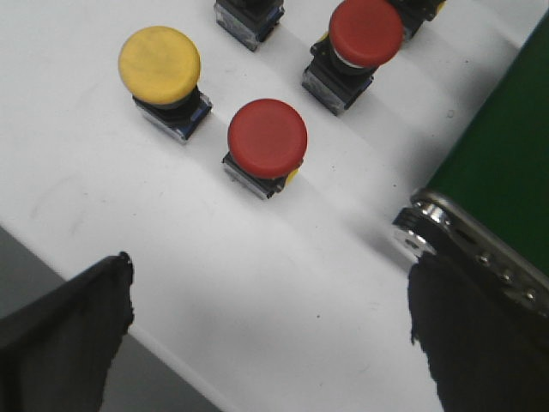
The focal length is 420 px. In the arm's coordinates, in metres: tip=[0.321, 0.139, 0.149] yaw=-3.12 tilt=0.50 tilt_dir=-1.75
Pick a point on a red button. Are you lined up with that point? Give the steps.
Red button: pixel (268, 130)
Going straight down, the gripper lands at: (240, 272)
Offset right in the picture ≈ 0.006 m
Offset up in the picture ≈ 0.072 m
Picture right, in the arm's axes = (cos(yaw), sin(yaw)) = (cos(-3.12), sin(-3.12)) = (-1.000, -0.022)
Picture up, in the arm's axes = (-sin(yaw), cos(yaw)) = (0.022, -1.000)
Move = offset right × picture right + offset up × picture up = 0.006 × (-1.000, -0.022) + 0.072 × (0.022, -1.000) = (-0.004, -0.072) m
Goal = tip + move = (0.321, 0.139) + (-0.004, -0.072) = (0.317, 0.067) m
Length of the move = √((-0.004)² + (-0.072)²) = 0.072 m
Lined up (within 0.02 m)? 0.072 ≥ 0.02, so no
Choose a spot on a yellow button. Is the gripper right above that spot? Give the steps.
Yellow button: pixel (159, 59)
Going straight down, the gripper lands at: (240, 272)
Offset right in the picture ≈ -0.048 m
Offset up in the picture ≈ 0.103 m
Picture right, in the arm's axes = (cos(yaw), sin(yaw)) = (cos(-3.12), sin(-3.12)) = (-1.000, -0.022)
Picture up, in the arm's axes = (-sin(yaw), cos(yaw)) = (0.022, -1.000)
Move = offset right × picture right + offset up × picture up = -0.048 × (-1.000, -0.022) + 0.103 × (0.022, -1.000) = (0.050, -0.102) m
Goal = tip + move = (0.321, 0.139) + (0.050, -0.102) = (0.371, 0.037) m
Length of the move = √(0.050² + (-0.102)²) = 0.114 m
Lined up (within 0.02 m)? 0.114 ≥ 0.02, so no
